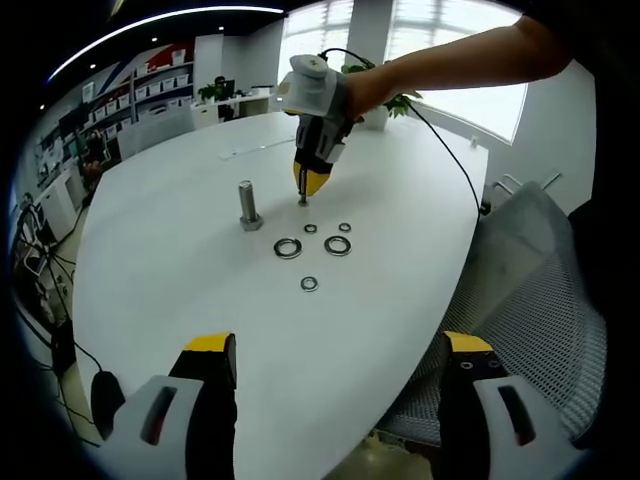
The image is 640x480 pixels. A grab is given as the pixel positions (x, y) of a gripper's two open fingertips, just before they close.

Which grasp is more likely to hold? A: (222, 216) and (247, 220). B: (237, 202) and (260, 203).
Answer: B

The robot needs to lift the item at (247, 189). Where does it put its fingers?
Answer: [[226, 206], [270, 202]]

